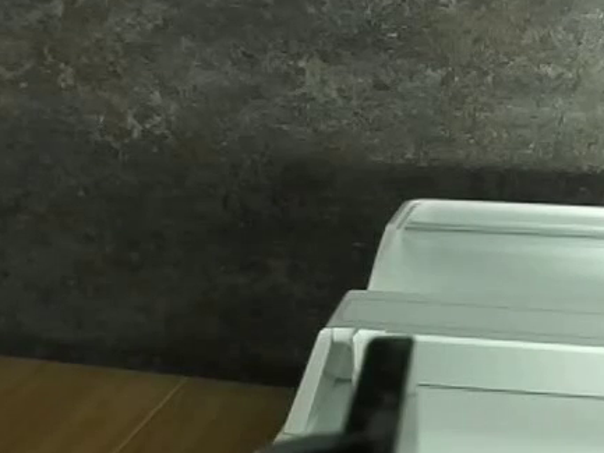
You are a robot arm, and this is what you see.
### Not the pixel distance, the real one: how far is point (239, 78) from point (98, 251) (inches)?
Just about 14.3 inches.

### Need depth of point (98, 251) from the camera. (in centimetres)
I'd say 163.6 centimetres.

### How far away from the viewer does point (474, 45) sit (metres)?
Somewhere near 1.362 metres.

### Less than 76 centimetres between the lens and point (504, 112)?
Nope

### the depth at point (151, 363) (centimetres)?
About 167.1 centimetres.

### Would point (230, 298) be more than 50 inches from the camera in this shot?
Yep

